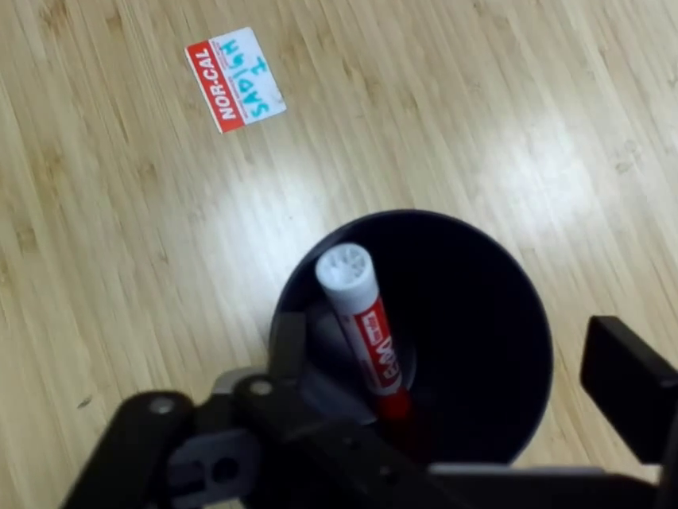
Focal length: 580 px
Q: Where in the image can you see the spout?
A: I don't see the spout anywhere in the frame.
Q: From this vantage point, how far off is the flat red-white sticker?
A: 307 millimetres
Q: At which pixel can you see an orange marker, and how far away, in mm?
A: (369, 330), 206 millimetres
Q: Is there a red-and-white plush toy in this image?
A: no
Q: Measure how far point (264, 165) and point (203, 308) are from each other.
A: 79 millimetres
